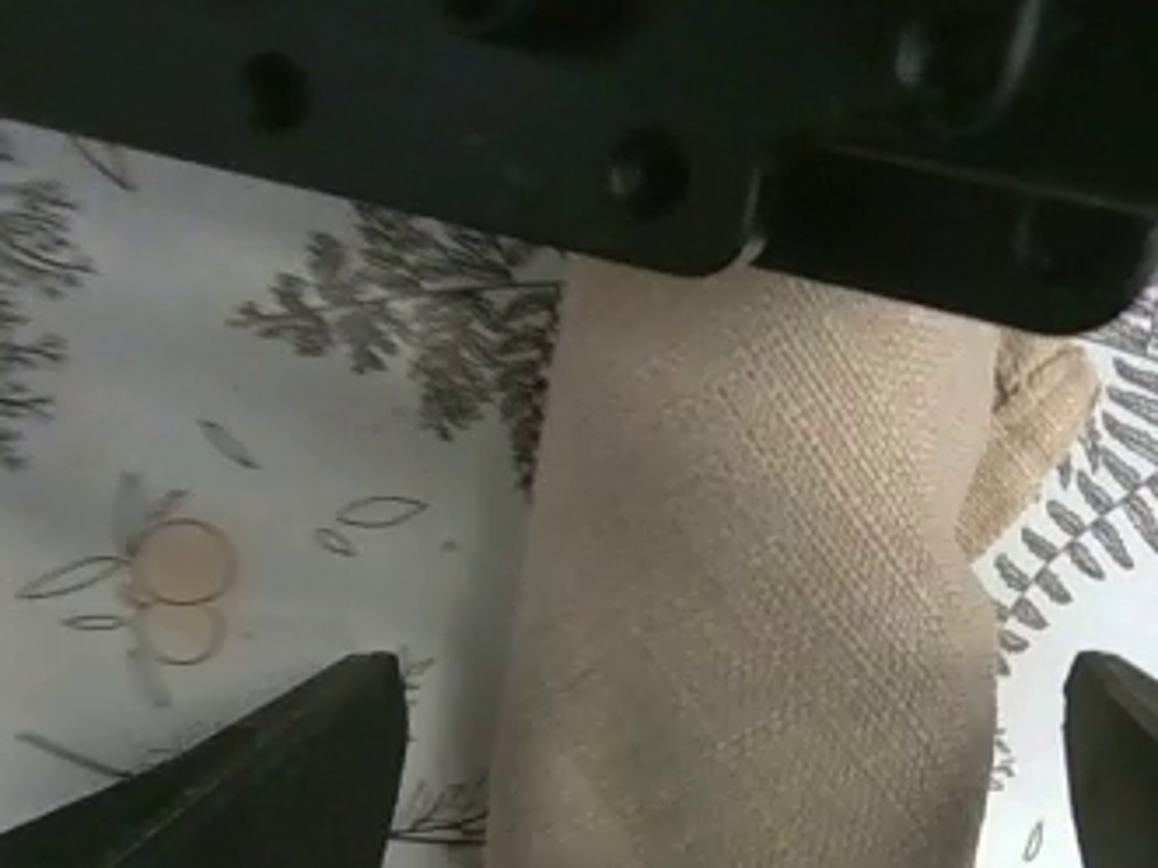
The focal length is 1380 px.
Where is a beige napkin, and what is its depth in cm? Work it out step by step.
Position in the image: (746, 708)
Edges: (495, 787), (968, 865)
Size in pixels = √((968 - 495)² + (865 - 787)²) = 479 px
True size ≈ 5.5 cm
Distance from the camera = focal length × true size / size in pixels = 1380 × 5.5 / 479 = 15.8 cm
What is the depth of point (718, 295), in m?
0.146
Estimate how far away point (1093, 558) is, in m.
0.188
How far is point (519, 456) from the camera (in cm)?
16.1
